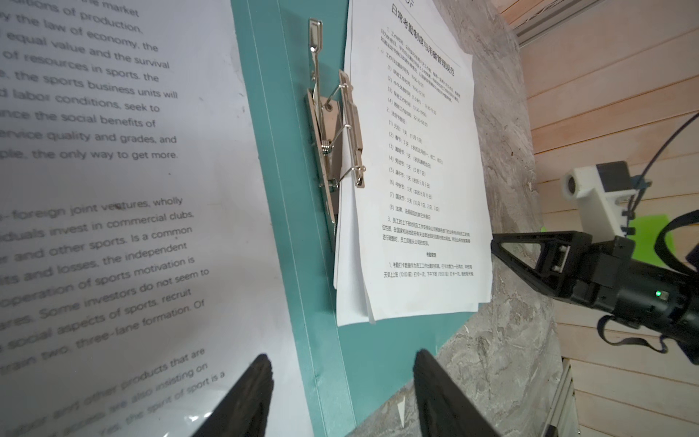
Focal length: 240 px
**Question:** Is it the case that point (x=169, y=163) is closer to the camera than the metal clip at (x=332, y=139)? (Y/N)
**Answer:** Y

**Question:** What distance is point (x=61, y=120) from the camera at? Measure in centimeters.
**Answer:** approx. 8.8cm

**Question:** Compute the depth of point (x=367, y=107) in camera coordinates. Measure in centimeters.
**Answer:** approx. 19.2cm

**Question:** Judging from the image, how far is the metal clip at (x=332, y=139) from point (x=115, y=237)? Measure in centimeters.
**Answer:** approx. 11.9cm

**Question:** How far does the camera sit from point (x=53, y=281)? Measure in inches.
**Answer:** approx. 3.3in

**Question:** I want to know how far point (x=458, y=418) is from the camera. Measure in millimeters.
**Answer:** approx. 62mm

